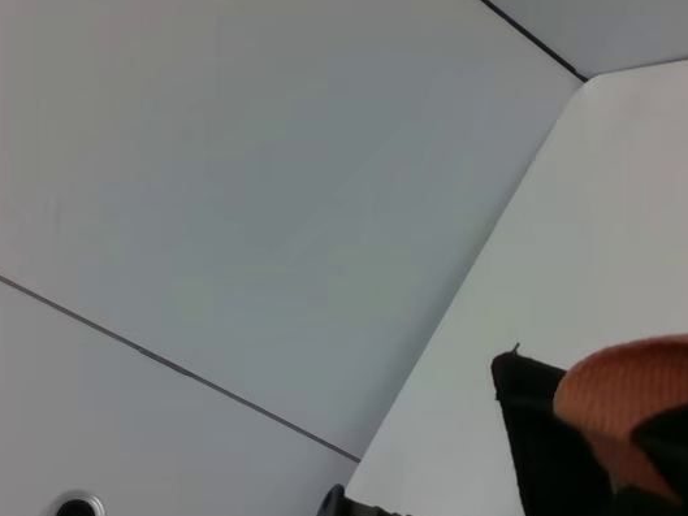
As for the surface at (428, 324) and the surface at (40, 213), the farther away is the surface at (428, 324).
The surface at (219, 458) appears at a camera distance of 26.4 in.
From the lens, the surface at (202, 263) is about 25.2 in away.
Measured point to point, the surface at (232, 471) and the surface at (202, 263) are 7.2 in apart.
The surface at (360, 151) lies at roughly 26.2 in from the camera.
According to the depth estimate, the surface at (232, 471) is 26.6 in from the camera.
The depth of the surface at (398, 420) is 26.3 in.
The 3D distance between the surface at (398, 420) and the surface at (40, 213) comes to 13.1 in.
